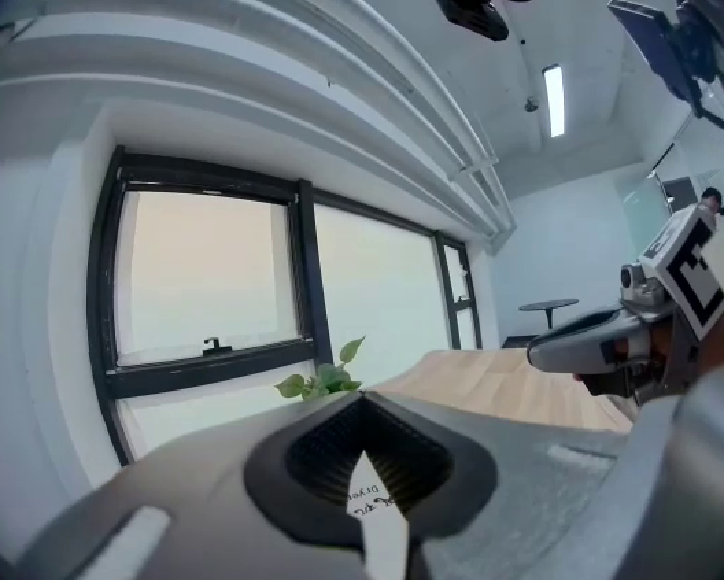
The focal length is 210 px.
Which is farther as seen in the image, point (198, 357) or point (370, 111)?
point (370, 111)

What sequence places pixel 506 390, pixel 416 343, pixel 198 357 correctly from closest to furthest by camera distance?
pixel 506 390, pixel 198 357, pixel 416 343

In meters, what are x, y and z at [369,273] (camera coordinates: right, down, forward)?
(0.051, -0.111, 1.396)

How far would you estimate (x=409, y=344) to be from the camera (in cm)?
156.7

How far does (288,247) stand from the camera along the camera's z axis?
101.8 centimetres

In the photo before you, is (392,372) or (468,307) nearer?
(392,372)

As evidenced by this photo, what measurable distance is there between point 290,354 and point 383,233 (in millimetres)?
1135

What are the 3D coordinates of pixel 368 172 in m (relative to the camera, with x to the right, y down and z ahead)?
(0.034, -0.643, 1.040)

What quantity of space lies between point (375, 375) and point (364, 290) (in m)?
0.548

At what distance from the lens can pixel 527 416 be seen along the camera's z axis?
0.351 meters

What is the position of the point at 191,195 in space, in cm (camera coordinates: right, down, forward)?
(-74.3, -41.4, 70.8)

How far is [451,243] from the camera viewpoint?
8.106ft

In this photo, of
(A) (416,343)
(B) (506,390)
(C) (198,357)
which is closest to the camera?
(B) (506,390)

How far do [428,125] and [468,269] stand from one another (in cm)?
220.6

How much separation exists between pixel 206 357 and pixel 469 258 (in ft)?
10.090

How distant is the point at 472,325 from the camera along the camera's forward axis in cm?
265.0

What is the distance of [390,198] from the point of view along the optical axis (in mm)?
1363

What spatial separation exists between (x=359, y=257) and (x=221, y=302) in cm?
86.7

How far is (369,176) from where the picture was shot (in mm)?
1082

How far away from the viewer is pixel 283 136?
702mm

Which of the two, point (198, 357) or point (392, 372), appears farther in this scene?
point (392, 372)

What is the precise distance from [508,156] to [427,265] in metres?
2.898

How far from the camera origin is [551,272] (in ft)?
8.297
